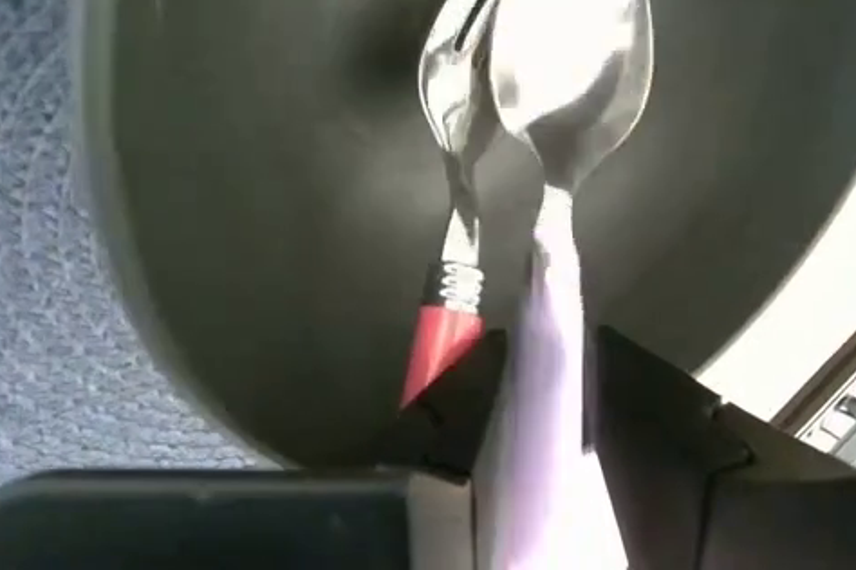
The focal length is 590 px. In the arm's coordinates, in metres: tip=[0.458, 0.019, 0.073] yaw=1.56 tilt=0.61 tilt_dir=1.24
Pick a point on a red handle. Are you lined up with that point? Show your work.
Red handle: pixel (443, 340)
Spot straight below the gripper: (391, 211)
Offset right in the picture ≈ -0.021 m (measured parallel to the ground, though from here the point appears right of the landing spot)
Offset up in the picture ≈ 0.011 m (measured parallel to the ground, though from here the point appears below the landing spot)
Picture right, in the arm's axes = (cos(yaw), sin(yaw)) = (cos(1.56), sin(1.56)) = (0.011, 1.000)
Picture up, in the arm's axes = (-sin(yaw), cos(yaw)) = (-1.000, 0.011)
Move = offset right · picture right + offset up · picture up = -0.021 · (0.011, 1.000) + 0.011 · (-1.000, 0.011) = (-0.011, -0.021) m
Target = tip + move = (0.458, 0.019) + (-0.011, -0.021) = (0.447, -0.002) m
Length of the move = √((-0.011)² + (-0.021)²) = 0.024 m
Lined up (within 0.02 m)? 0.024 ≥ 0.02, so no
